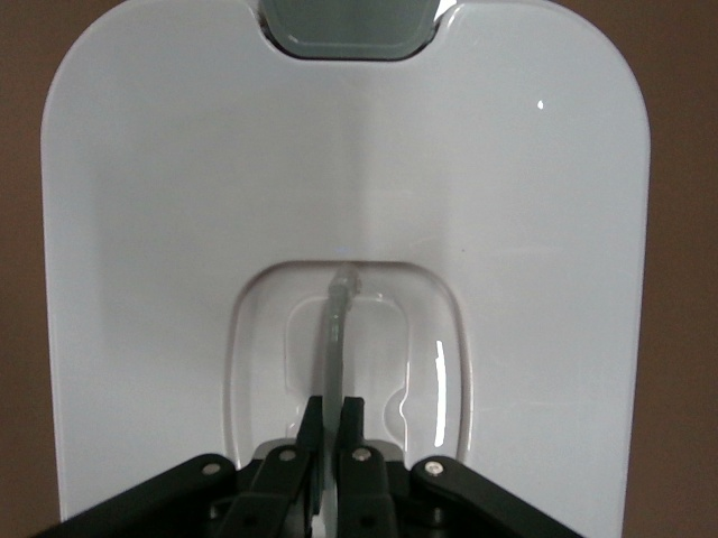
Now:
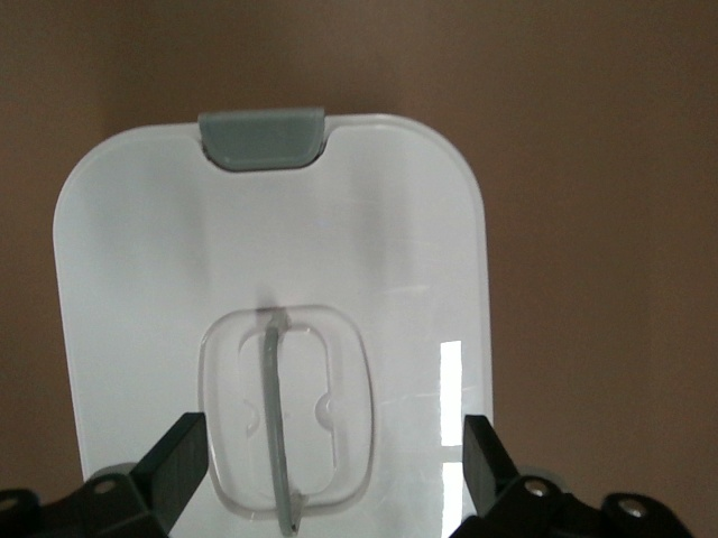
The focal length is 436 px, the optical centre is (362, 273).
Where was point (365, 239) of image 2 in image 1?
[479, 172]
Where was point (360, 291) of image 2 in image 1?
[465, 248]
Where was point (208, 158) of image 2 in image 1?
[266, 36]
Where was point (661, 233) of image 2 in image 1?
out of view
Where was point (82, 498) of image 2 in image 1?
on the gripper
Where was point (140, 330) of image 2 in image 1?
[154, 277]
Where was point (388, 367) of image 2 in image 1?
[493, 359]
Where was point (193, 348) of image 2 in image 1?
[223, 308]
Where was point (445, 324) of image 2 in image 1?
[582, 305]
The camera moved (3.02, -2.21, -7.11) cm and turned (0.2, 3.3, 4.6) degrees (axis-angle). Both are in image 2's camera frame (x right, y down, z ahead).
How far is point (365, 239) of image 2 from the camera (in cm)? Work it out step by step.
Match in image 1: (479, 172)
Lens distortion: small
Without the rotation = (479, 172) rotated by (-0.2, -3.3, -4.6) degrees = (444, 167)
Parallax in x = 444 - 365 = 79 px
Pixels from centre = 444 - 362 = 82 px
Depth = (focal length * move right - pixels from centre * move ahead) / parallax = (436 * 3.02 - 82 * (-7.11)) / 79 = (1316.72 - (-583.02)) / 79 = 1899.74 / 79 = 24.0 cm
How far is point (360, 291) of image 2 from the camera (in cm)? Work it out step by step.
Match in image 1: (465, 248)
Lens distortion: small
Without the rotation = (465, 248) rotated by (-0.2, -3.3, -4.6) degrees = (437, 243)
Parallax in x = 437 - 360 = 77 px
Pixels from centre = 437 - 362 = 75 px
Depth = (focal length * move right - pixels from centre * move ahead) / parallax = (436 * 3.02 - 75 * (-7.11)) / 77 = (1316.72 - (-533.25)) / 77 = 1849.97 / 77 = 24.0 cm
